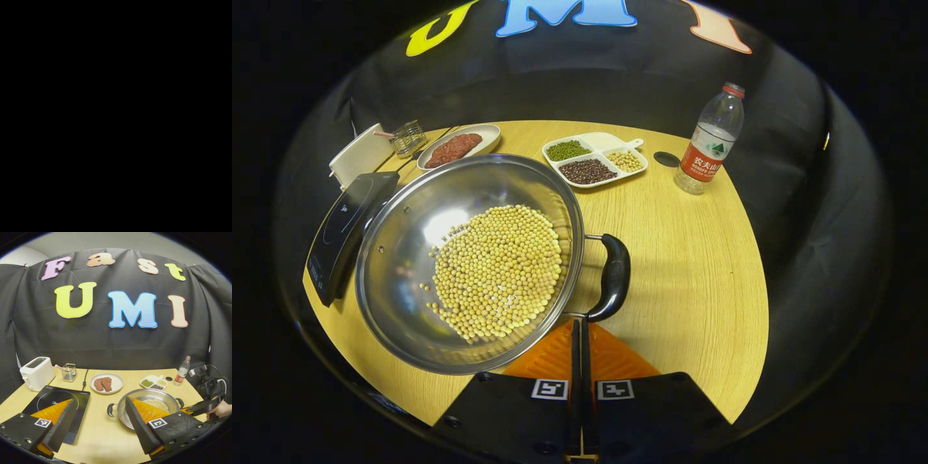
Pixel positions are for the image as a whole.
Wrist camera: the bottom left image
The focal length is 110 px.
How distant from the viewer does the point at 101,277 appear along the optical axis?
65.0 centimetres

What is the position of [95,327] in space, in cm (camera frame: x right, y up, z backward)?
(-15.9, 18.5, -77.6)

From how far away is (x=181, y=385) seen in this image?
2.041 ft

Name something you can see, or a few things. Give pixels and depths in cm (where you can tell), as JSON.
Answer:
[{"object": "induction cooktop", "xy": [56, 399], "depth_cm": 40.3}, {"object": "pot", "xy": [147, 402]}]

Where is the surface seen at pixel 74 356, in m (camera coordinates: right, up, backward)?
(-0.363, -0.081, -0.836)

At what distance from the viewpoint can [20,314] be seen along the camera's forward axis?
2.135ft

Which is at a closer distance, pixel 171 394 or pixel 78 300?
pixel 171 394

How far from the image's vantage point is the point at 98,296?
0.702 m

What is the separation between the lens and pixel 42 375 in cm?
52.2

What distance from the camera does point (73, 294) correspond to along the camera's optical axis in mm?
678

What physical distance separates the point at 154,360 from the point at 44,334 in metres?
1.043

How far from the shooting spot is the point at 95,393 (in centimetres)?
55.7

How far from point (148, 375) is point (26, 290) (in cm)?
148.1

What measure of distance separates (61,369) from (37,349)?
45.6cm

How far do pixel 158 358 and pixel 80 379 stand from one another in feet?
2.335

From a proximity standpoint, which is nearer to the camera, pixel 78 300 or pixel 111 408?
pixel 111 408

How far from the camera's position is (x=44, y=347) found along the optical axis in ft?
2.591

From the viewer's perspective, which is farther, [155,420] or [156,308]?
[156,308]
